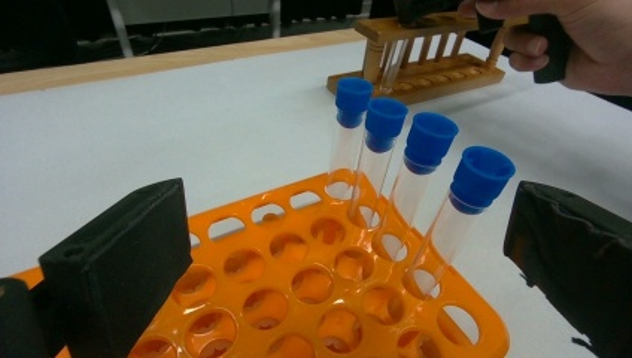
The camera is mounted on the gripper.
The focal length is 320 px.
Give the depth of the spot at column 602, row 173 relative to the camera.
12.1 inches

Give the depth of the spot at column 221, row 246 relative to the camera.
6.0 inches

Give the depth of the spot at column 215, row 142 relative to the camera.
11.3 inches

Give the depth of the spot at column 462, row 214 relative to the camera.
4.4 inches

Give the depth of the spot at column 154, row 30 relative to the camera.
75.3 inches

